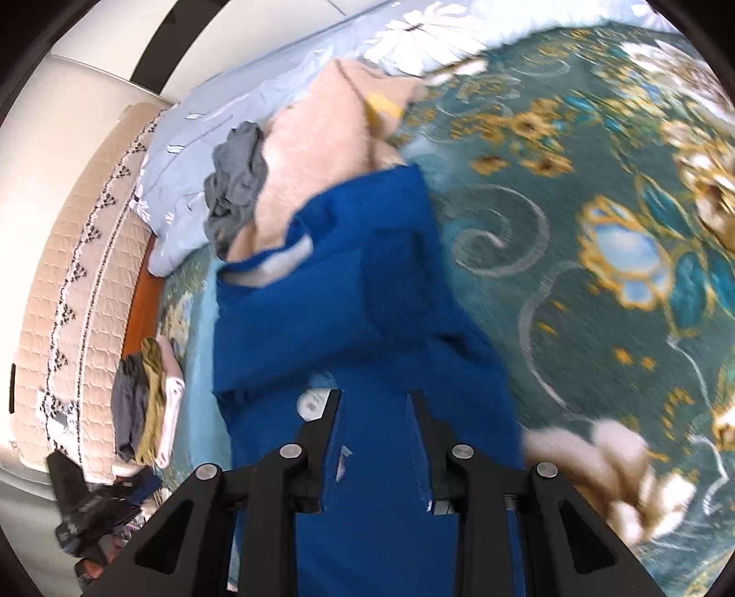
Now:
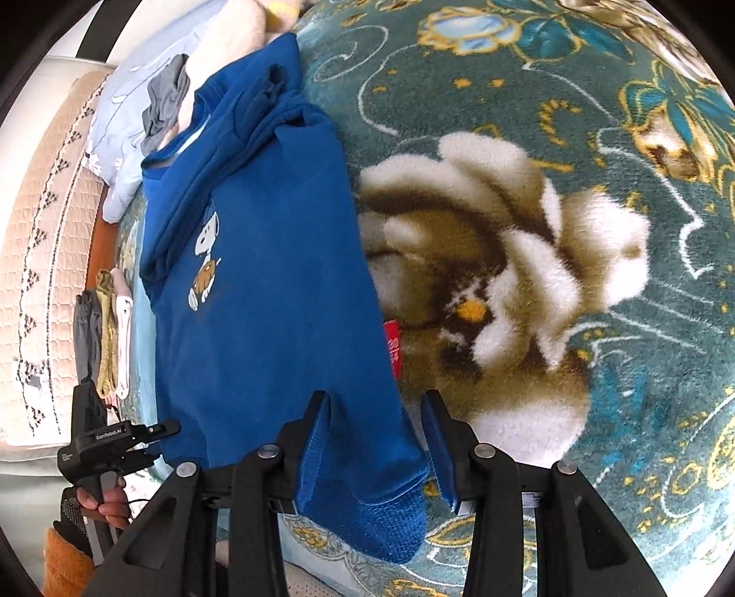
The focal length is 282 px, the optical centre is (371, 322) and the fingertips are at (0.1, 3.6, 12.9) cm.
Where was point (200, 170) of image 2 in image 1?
[316, 341]
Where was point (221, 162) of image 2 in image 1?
[349, 347]
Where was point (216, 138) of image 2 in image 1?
[337, 306]
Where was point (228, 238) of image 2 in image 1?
[358, 432]
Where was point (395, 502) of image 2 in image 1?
out of view
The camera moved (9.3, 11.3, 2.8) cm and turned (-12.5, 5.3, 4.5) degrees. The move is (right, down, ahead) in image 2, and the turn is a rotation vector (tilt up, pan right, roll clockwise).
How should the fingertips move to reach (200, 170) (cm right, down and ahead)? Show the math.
Match in image 1: (316, 341)
Lens distortion: too large to triangulate
Estimated depth: about 20.3 cm
Right of the camera: about -16.3 cm
Down from the camera: about -14.5 cm
From the fingertips = (right, down, depth) - fingertips = (-16.3, -14.5, 20.3) - (0.1, 3.6, 12.9) = (-16.4, -18.1, 7.4) cm
Would closing now pinch that exact spot? no
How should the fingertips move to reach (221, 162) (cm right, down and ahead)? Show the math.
Match in image 1: (349, 347)
Lens distortion: too large to triangulate
Estimated depth: about 19.1 cm
Right of the camera: about -13.1 cm
Down from the camera: about -14.0 cm
From the fingertips = (right, down, depth) - fingertips = (-13.1, -14.0, 19.1) - (0.1, 3.6, 12.9) = (-13.2, -17.6, 6.2) cm
Would closing now pinch that exact spot? no
